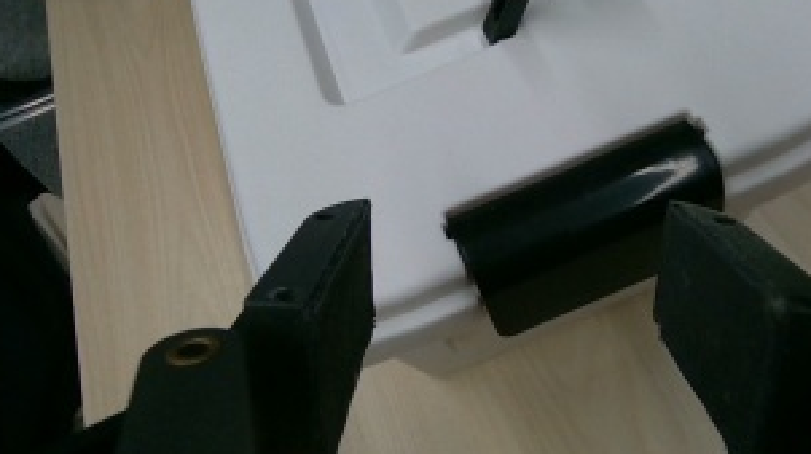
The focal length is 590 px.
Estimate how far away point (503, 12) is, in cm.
16.4
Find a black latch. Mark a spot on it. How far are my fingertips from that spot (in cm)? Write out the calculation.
Where the fingertips would meet: pixel (504, 232), depth ≈ 11.2 cm
Black latch: pixel (559, 243), depth ≈ 14.5 cm
Forward = object depth - fingertip depth = 14.5 - 11.2 = 3.3 cm
Right of the fingertips ≈ 1.6 cm
Down from the fingertips ≈ 0.4 cm
Total distance = √(forward² + right² + down²) = √(3.3² + 1.6² + 0.4²) = 3.7 cm
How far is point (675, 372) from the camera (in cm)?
26.2
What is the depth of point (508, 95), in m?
0.162
